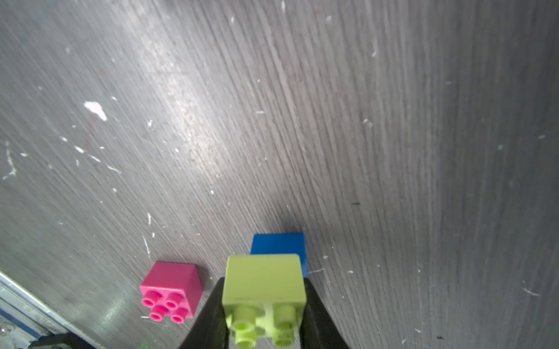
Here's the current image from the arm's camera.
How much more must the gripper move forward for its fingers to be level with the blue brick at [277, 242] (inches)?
1.0
